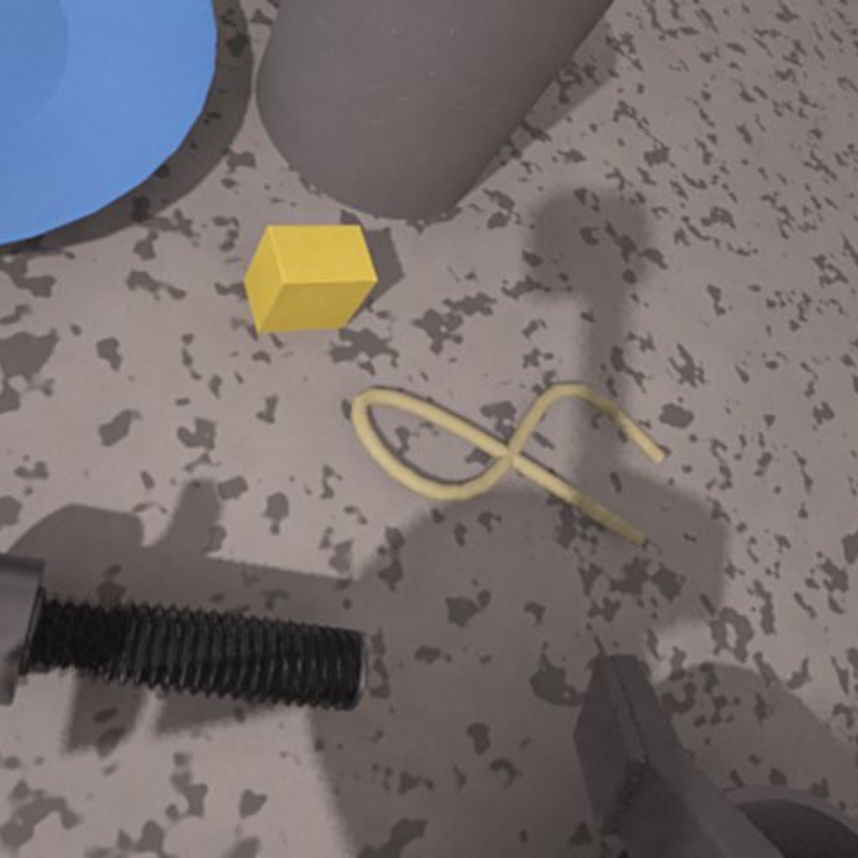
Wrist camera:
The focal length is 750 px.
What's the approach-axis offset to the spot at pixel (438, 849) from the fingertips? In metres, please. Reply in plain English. The along-axis distance from the fingertips to the spot at pixel (438, 849) works out to 0.024 metres.
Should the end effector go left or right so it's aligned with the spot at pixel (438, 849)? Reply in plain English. The spot at pixel (438, 849) is positioned to the gripper's right.
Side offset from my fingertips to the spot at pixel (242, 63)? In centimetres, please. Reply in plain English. Taken left-right from the claw, the spot at pixel (242, 63) is located 3.1 centimetres left.
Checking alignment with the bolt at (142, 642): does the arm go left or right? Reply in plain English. To grasp the bolt at (142, 642), the jaws have to slide left.
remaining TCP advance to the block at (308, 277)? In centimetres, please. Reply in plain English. The gripper's remaining advance to be level with the block at (308, 277) is 12.2 centimetres.
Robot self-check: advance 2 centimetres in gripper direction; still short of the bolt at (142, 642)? yes
